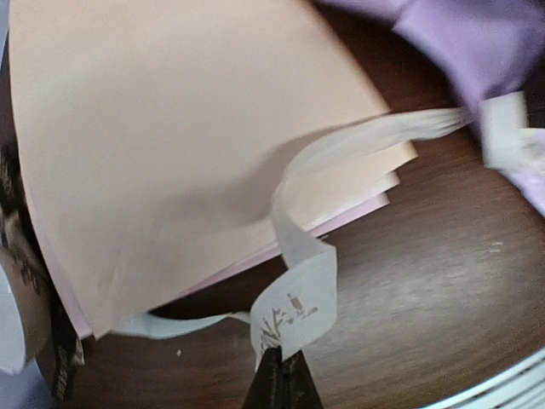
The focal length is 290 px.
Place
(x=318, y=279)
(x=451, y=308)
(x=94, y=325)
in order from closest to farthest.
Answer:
(x=318, y=279) < (x=94, y=325) < (x=451, y=308)

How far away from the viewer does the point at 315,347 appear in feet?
0.63

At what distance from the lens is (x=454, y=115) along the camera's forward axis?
0.18 m

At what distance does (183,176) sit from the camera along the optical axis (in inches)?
7.33

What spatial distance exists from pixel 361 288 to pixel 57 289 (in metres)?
0.23

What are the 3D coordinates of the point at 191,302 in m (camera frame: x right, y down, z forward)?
(-0.065, 0.066, 0.196)

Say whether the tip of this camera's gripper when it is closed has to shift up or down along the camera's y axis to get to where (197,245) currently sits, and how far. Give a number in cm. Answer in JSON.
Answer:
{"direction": "up", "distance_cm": 3.1}

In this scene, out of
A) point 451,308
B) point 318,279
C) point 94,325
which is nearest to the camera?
point 318,279

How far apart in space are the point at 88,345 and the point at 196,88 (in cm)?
24.2

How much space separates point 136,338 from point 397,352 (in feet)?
0.68

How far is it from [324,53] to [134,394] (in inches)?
12.88

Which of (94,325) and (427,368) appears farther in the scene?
(427,368)

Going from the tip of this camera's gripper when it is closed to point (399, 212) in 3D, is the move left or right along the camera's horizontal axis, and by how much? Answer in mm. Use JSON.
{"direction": "right", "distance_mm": 82}

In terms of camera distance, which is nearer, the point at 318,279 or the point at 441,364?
the point at 318,279

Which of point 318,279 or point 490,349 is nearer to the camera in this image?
point 318,279

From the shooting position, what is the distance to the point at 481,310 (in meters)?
0.18

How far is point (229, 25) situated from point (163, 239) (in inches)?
6.62

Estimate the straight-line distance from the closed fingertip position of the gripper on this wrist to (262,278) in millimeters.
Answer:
101

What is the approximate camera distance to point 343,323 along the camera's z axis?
0.19m

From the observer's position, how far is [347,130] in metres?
0.18

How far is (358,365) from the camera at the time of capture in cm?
18.9

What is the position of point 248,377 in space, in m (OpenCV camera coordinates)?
(-0.024, 0.126, 0.194)

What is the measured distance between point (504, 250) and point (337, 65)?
196 millimetres

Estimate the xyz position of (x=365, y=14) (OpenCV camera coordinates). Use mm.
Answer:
(68, -156, 182)

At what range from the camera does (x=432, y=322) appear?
18.5cm

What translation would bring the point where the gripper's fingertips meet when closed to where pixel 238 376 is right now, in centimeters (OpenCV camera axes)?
(-3.3, 7.2, 10.2)

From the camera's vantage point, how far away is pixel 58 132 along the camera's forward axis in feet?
0.58
